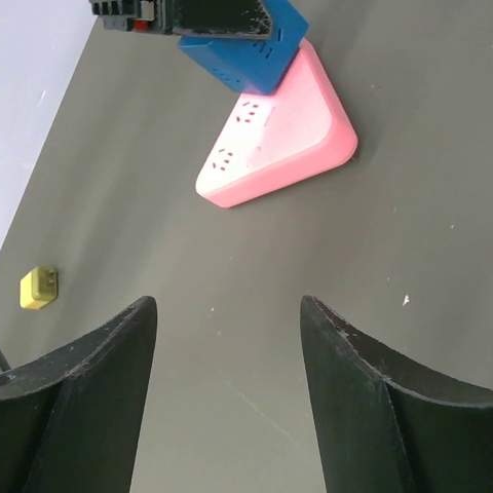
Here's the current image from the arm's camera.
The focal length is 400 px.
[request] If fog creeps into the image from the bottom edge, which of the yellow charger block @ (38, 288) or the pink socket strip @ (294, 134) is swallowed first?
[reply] The yellow charger block
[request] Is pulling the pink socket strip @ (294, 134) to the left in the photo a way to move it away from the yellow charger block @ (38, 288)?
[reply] No
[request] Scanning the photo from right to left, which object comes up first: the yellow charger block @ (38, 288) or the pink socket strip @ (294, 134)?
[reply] The pink socket strip
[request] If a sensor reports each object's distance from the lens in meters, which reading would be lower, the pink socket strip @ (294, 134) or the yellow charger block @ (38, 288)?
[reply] The pink socket strip
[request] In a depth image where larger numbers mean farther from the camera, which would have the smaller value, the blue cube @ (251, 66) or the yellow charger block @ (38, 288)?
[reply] The blue cube
